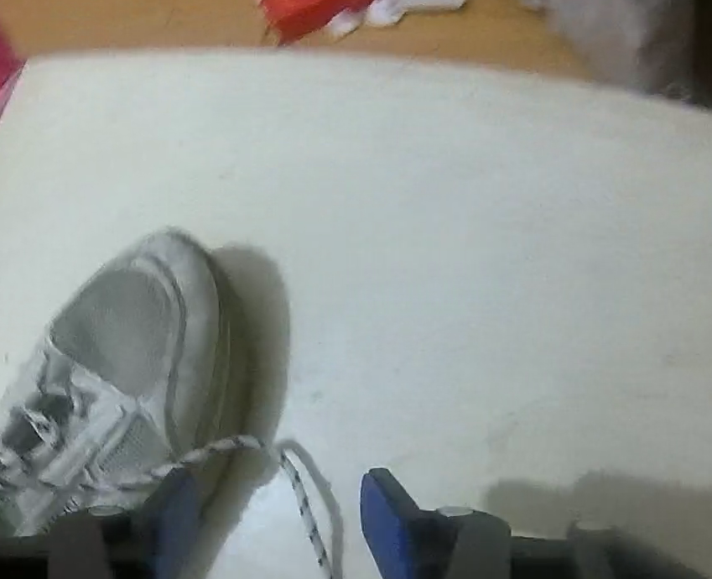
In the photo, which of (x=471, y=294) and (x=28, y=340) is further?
(x=28, y=340)

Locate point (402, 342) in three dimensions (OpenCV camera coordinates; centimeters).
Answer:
(2.1, 2.3, 28.0)

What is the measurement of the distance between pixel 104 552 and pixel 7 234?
1.209 feet

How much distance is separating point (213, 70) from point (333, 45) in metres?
0.75

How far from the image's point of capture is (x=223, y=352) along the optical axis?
0.27m

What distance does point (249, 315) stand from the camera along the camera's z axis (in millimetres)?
306

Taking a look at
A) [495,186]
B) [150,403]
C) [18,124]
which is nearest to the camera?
[150,403]

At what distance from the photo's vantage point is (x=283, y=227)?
1.030ft

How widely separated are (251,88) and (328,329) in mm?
151

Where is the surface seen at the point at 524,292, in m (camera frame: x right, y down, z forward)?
(0.074, 0.000, 0.271)

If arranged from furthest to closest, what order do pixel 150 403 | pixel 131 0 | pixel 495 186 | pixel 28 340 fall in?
1. pixel 131 0
2. pixel 28 340
3. pixel 495 186
4. pixel 150 403

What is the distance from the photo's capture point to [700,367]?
0.24 m

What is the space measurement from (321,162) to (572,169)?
12.4cm

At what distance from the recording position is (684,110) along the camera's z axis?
0.881ft

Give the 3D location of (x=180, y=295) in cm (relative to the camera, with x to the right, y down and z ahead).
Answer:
(-7.5, 0.2, 26.6)

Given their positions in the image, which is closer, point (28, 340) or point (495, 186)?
point (495, 186)

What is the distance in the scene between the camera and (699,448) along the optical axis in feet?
0.76

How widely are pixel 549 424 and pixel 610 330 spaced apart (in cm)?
4.8

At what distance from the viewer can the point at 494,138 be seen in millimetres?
294

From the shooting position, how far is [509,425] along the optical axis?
257mm

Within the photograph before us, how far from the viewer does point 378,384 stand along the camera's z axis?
0.913ft

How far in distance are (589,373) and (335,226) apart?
0.14 m

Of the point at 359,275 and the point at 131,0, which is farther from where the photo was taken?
the point at 131,0
